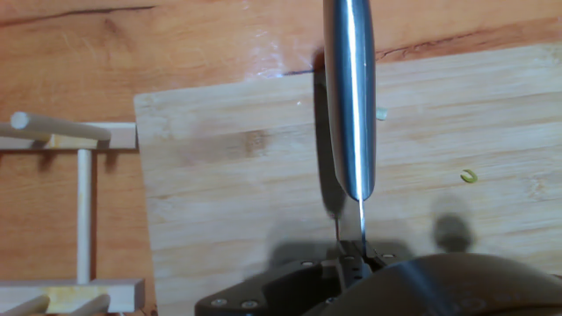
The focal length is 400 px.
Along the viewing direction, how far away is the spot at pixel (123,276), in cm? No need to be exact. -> Around 30 cm.
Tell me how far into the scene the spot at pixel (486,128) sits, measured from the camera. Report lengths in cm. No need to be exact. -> 29 cm from the camera.
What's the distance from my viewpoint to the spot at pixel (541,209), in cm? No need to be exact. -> Close to 28 cm.
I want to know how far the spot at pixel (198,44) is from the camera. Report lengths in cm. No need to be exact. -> 30 cm from the camera.
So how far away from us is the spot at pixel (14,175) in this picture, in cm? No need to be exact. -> The depth is 30 cm.
